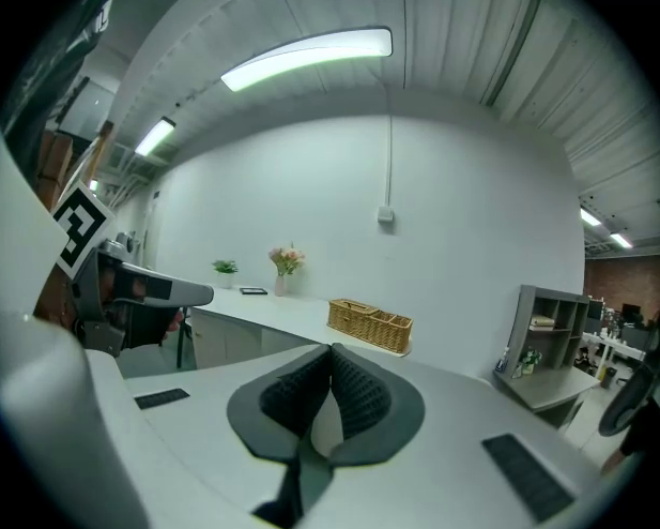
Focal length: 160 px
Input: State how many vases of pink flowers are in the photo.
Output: One
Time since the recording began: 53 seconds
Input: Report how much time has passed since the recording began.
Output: 53 seconds
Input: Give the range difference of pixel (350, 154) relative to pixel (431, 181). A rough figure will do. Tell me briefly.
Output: About 16 centimetres further away.
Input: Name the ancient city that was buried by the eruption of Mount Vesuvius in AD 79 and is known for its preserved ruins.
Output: Pompeii
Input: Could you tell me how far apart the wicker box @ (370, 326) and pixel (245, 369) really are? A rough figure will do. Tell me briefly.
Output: Close to 53 centimetres.
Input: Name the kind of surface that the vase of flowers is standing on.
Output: A white countertop
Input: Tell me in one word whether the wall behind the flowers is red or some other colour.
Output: White
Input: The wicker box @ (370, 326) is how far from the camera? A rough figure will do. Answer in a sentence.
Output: Its depth is about 54 centimetres.
